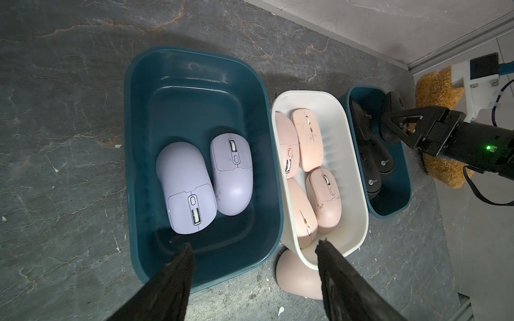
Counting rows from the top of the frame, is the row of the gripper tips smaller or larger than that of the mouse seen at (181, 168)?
Larger

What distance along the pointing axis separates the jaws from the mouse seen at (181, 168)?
Around 12.3 cm

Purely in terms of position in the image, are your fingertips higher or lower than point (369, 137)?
Lower

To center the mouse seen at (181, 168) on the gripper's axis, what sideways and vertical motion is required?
Left 9.1 cm, then down 2.5 cm

